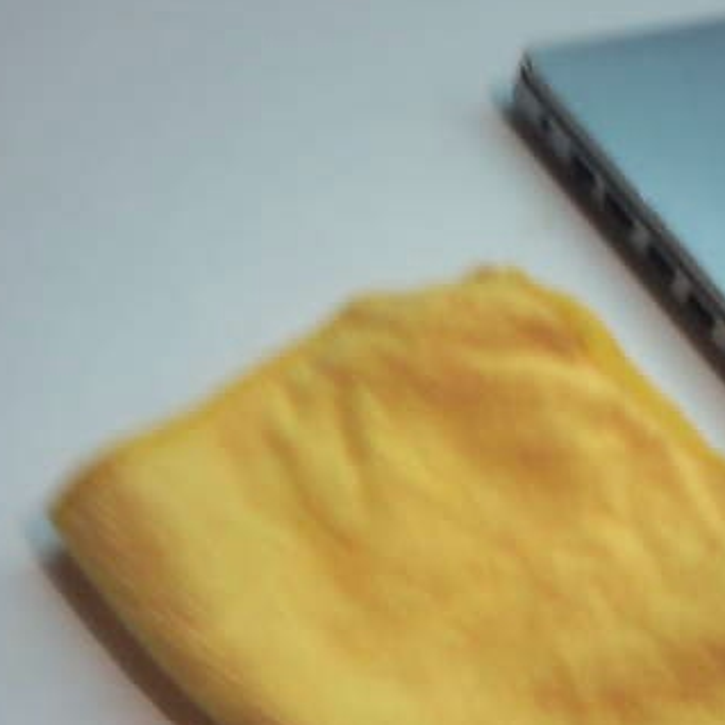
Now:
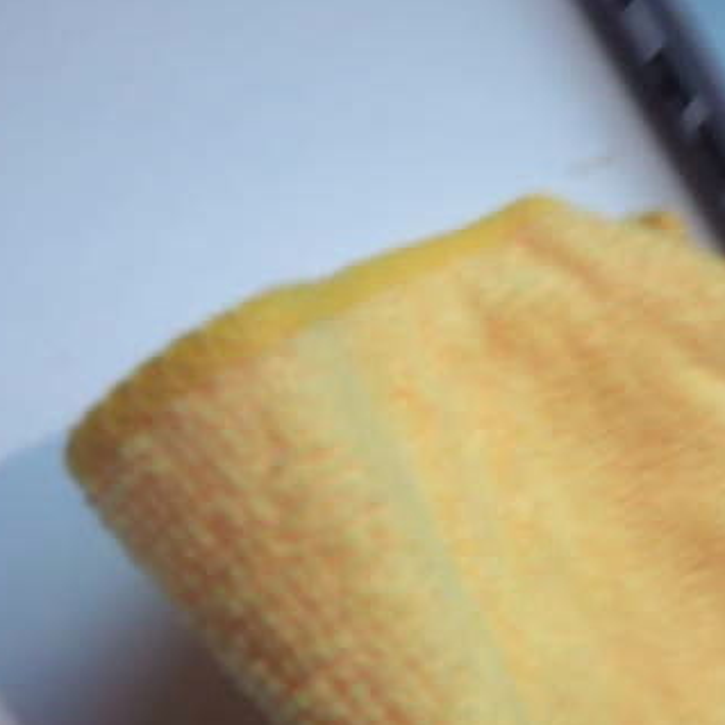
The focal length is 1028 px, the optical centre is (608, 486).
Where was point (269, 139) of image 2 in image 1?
[341, 233]
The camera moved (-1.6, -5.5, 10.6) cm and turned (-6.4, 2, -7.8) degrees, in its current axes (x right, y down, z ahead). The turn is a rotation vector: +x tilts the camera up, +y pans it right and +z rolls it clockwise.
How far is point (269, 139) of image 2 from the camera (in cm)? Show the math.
In image 1: (341, 233)
Lens distortion: small
With the camera's turn undone = (341, 233) rotated by (6.4, -2, 7.8) degrees = (338, 66)
Shift in y = 66 − 139 = -73 px
Pixels from centre = 66 − 486 = -420 px
Depth = (focal length × move down − pixels from centre × move ahead) / shift = (1028 × (-5.5) − (-420) × 10.6) / (-73) = (-5654 − (-4452)) / (-73) = -1202 / (-73) = 16.5 cm
